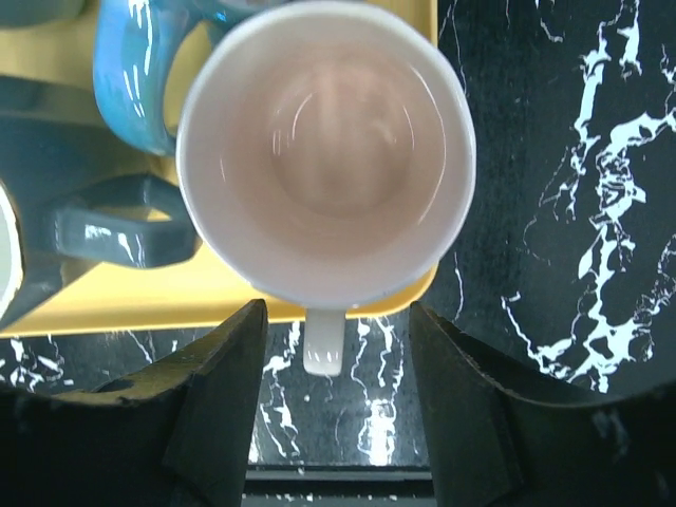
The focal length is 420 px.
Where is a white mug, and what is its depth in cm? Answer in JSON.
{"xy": [325, 148], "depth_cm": 19.7}
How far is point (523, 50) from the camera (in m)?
0.19
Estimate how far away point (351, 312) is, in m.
0.22
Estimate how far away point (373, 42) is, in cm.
12.0
